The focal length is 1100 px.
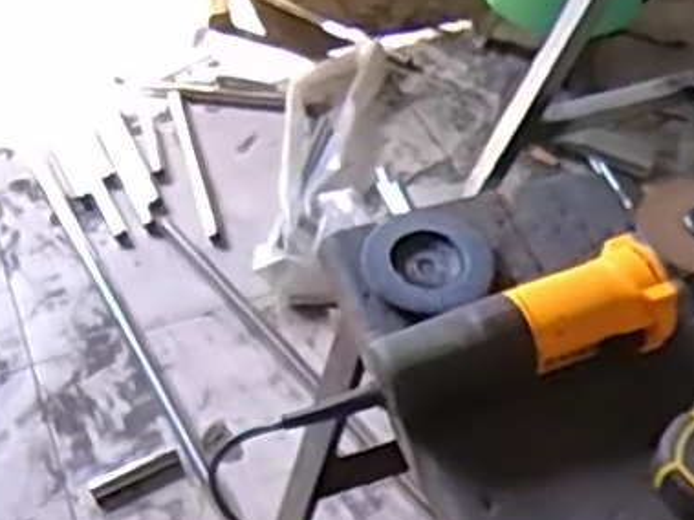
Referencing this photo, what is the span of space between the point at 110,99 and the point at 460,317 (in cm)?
85.2

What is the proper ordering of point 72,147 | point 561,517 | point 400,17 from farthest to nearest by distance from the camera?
point 400,17 > point 72,147 > point 561,517

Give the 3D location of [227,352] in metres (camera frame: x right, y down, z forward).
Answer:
(-0.134, 0.103, 1.234)

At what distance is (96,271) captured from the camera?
129.5cm

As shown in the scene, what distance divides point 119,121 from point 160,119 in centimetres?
5.5

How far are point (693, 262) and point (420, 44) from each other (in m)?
0.88

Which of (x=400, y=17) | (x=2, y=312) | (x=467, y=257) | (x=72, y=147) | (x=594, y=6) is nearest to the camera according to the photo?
(x=467, y=257)

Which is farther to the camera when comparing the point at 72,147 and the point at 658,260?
the point at 72,147

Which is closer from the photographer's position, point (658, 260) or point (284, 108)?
point (658, 260)

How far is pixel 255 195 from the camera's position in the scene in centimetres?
137.9

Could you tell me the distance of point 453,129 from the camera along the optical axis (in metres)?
1.47

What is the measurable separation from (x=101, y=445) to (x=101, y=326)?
0.14m

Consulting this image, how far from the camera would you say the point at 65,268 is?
1294 mm

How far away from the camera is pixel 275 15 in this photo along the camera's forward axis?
5.355 ft

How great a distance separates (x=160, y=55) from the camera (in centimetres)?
150.0

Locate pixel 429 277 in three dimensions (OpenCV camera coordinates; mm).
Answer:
(60, 12, 830)

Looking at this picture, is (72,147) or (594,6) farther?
(72,147)

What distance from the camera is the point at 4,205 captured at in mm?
1360

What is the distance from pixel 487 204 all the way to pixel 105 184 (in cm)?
62.5

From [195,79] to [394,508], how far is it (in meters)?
0.66

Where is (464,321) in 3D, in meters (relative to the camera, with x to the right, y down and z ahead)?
(0.076, 0.040, 0.744)

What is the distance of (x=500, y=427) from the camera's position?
0.75m

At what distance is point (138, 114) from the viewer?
144.4 cm
